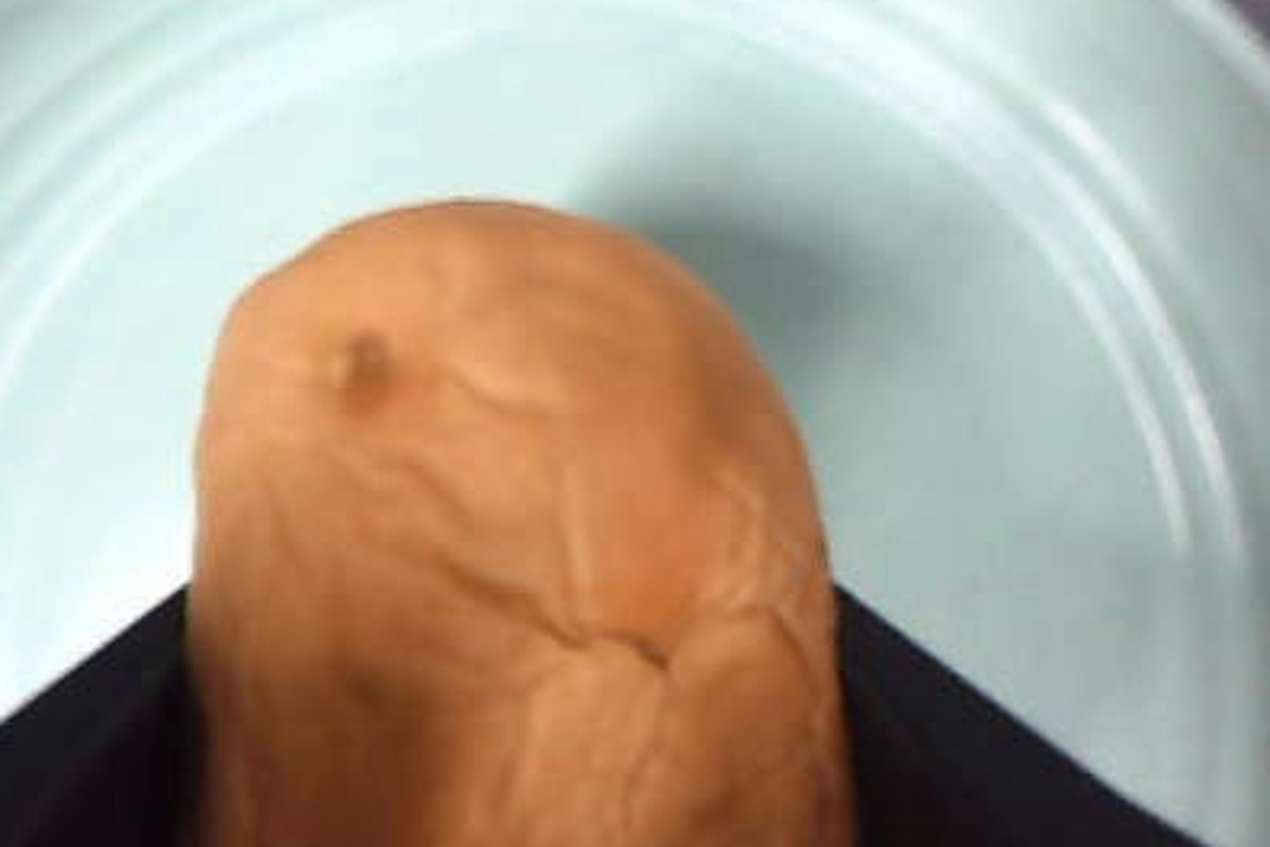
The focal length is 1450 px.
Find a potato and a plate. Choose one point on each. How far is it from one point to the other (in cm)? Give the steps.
Potato: pixel (527, 784), depth ≈ 8.6 cm
Plate: pixel (1092, 316), depth ≈ 16.3 cm
Offset in the image plane ≈ 7.0 cm
Depth offset = 16.3 - 8.6 = 7.7 cm
Straight-line distance = sqrt(offset in the image plane^2 + depth offset^2) = sqrt(7.0^2 + 7.7^2) = 10.4 cm
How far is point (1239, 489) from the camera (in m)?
0.16
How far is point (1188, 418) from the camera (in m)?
0.16
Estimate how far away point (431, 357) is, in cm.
9.7
